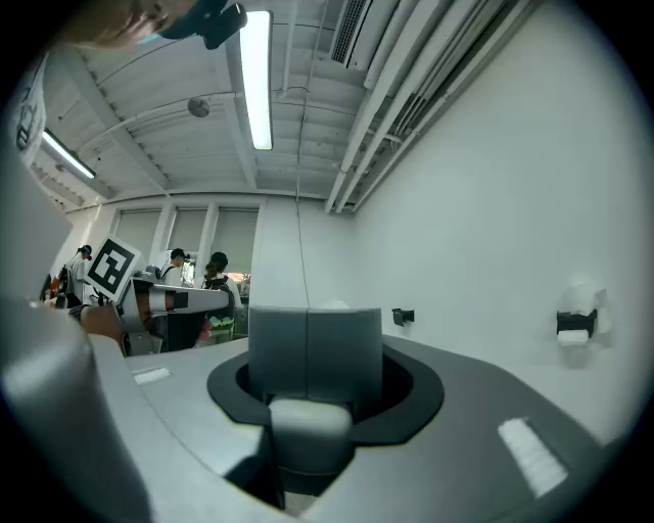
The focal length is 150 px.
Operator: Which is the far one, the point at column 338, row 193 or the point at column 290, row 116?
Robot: the point at column 338, row 193
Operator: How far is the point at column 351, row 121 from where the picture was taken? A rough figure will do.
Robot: 1.3 metres
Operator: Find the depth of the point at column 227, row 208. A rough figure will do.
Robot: 2.3 metres
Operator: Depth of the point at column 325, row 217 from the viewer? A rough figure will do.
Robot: 2.4 metres
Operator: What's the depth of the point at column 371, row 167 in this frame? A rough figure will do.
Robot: 1.9 metres
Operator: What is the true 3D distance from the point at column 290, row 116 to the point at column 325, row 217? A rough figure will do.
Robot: 1.5 metres
